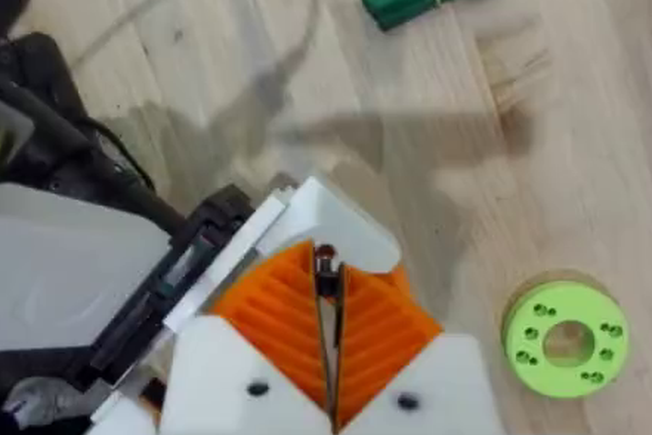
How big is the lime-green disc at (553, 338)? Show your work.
Physical span: about 8.9 cm
Opposite edges: (503, 338), (627, 338)
Apparent span = 627 - 503 = 124 px
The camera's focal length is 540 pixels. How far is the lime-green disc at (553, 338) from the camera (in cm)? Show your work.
Distance from the camera = focal length * physical span / apparent span = 540 * 8.9 / 124 = 38.8 cm
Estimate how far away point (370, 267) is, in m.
0.23
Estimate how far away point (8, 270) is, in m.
0.16
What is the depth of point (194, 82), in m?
0.40
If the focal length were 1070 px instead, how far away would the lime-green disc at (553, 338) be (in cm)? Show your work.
Distance from the camera = focal length * physical span / apparent span = 1070 * 8.9 / 124 = 76.8 cm
